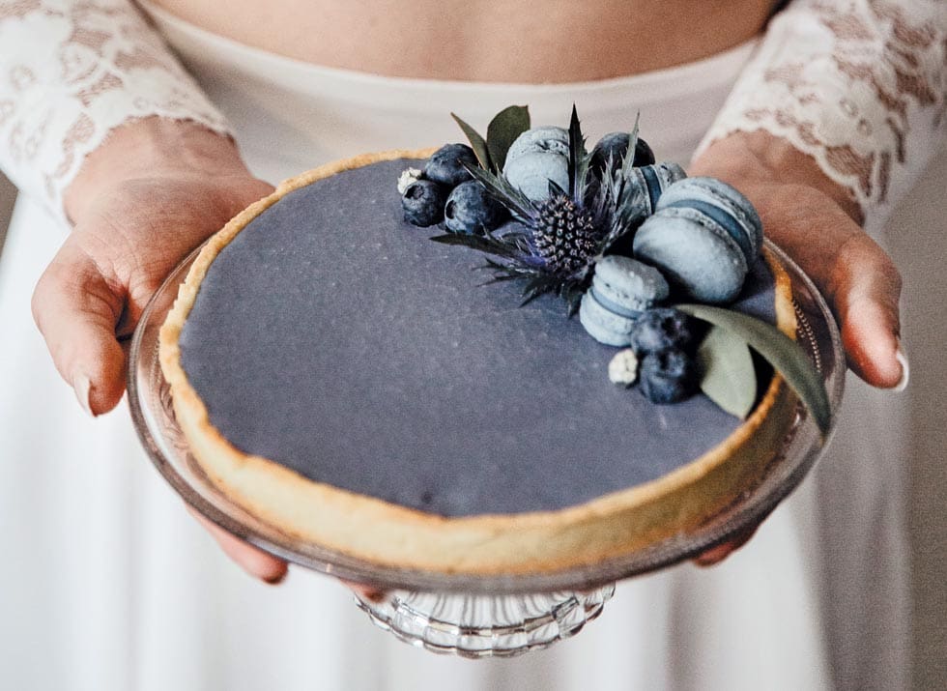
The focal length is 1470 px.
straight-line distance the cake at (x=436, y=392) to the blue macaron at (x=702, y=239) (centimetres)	10.3
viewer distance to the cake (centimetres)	48.8
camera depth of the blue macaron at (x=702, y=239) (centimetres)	49.5
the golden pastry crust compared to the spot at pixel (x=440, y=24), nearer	golden pastry crust
